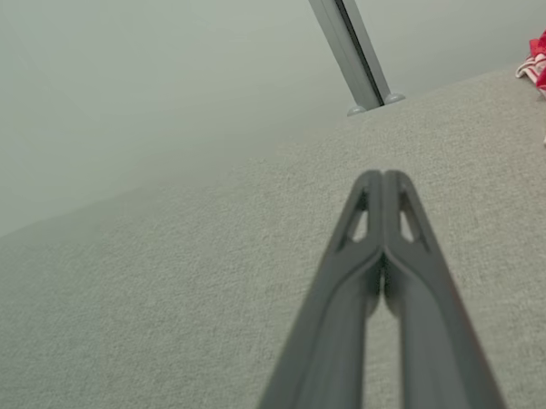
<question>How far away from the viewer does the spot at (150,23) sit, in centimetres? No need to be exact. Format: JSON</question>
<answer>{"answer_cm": 77}</answer>
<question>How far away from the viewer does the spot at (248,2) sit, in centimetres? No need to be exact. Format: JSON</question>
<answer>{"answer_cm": 70}</answer>
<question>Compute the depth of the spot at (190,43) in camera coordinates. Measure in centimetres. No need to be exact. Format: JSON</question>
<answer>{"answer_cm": 77}</answer>
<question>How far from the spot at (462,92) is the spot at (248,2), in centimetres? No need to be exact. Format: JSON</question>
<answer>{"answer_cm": 43}</answer>
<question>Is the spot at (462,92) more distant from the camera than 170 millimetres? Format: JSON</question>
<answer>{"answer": true}</answer>
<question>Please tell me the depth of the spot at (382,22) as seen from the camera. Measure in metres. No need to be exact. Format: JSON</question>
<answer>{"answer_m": 0.66}</answer>
